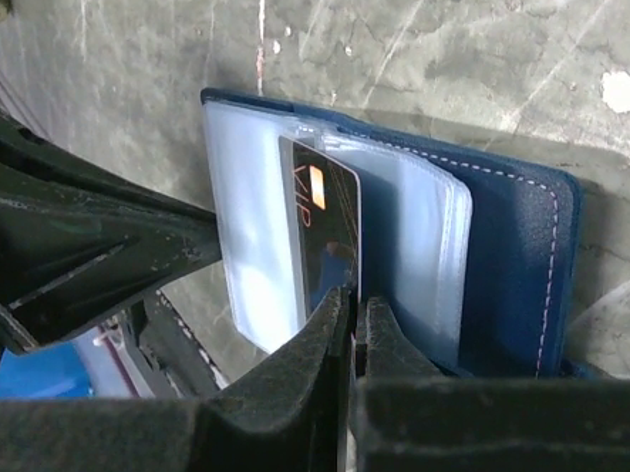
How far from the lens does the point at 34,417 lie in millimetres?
35

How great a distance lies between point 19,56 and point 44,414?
0.552 metres

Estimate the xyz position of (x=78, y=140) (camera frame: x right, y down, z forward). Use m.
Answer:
(-0.168, -0.069, 0.423)

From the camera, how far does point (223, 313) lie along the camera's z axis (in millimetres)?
286

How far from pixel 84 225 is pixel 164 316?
6.84 inches

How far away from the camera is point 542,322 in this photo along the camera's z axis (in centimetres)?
11.2

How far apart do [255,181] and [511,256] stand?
105 millimetres

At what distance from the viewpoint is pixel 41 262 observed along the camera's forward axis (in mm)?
212

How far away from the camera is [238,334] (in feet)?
0.917

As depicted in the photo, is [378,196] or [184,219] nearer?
[378,196]

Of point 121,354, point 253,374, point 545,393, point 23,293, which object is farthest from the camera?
point 121,354

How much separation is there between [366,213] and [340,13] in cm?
5.3

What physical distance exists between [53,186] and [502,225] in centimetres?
15.6

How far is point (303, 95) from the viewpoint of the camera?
0.172m

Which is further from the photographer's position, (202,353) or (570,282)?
(202,353)

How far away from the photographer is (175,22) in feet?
0.758

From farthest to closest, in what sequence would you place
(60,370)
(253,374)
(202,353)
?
(60,370)
(202,353)
(253,374)

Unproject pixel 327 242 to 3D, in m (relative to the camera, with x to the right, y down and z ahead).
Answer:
(0.004, 0.002, 0.164)

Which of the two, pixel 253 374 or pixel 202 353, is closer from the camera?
pixel 253 374

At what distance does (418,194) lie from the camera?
0.424ft

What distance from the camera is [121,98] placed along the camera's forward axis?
12.40 inches

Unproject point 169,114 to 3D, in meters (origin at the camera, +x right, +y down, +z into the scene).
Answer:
(-0.066, -0.056, 0.265)

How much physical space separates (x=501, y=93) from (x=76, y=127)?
37.3 centimetres
